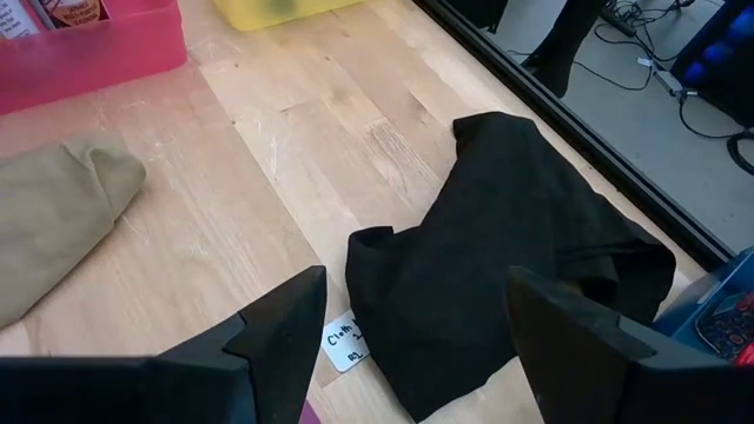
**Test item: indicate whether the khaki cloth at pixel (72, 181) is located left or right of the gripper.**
Left.

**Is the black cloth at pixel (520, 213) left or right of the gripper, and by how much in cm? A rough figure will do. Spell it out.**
Right ten centimetres.

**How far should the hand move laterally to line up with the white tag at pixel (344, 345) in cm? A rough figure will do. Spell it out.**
Left four centimetres.

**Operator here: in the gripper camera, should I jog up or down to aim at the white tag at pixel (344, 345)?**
Down.

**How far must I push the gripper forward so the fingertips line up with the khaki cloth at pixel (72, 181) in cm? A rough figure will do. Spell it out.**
Seventeen centimetres.

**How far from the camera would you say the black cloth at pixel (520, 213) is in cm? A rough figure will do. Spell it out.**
Thirty-two centimetres.

